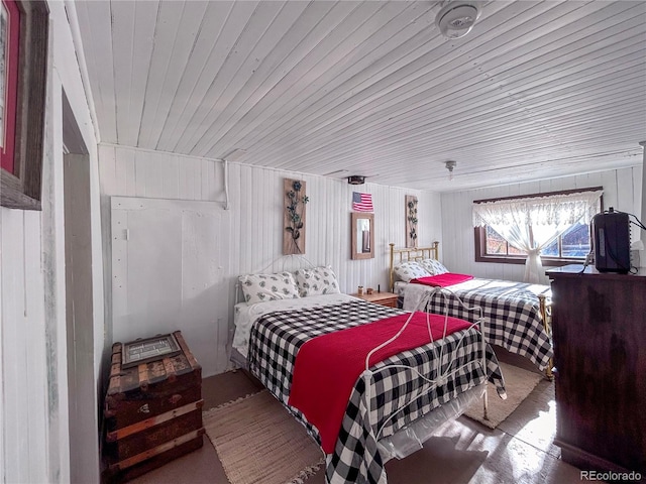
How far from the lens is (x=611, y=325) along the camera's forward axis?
1.71m

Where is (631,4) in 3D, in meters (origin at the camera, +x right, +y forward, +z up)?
(1.18, 1.11, 0.91)

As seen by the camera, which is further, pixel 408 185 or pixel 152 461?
pixel 408 185

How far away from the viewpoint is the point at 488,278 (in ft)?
16.7

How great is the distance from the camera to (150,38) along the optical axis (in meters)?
1.27

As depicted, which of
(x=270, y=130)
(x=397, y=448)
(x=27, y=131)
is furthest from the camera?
(x=270, y=130)

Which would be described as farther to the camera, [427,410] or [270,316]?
[270,316]

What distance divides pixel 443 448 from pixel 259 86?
105 inches

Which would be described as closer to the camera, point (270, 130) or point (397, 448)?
point (397, 448)

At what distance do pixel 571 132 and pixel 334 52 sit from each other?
229cm

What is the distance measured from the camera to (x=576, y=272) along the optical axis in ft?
6.00

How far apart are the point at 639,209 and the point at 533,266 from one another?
1357 millimetres

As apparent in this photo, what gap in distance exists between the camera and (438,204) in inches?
226

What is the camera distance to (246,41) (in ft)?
4.25

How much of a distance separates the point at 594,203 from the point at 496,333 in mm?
2456

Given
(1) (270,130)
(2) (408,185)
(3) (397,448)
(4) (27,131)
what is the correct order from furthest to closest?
(2) (408,185) > (1) (270,130) > (3) (397,448) > (4) (27,131)

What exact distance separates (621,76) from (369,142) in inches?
63.3

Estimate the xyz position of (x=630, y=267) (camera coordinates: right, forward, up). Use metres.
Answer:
(1.80, 1.71, -0.15)

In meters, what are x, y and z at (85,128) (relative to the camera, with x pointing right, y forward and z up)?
(-1.31, 1.60, 0.63)

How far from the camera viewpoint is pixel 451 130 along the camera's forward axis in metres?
2.36

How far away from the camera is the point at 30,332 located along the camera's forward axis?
2.12 ft

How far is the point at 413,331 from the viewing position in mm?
2256

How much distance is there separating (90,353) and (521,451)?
279 cm
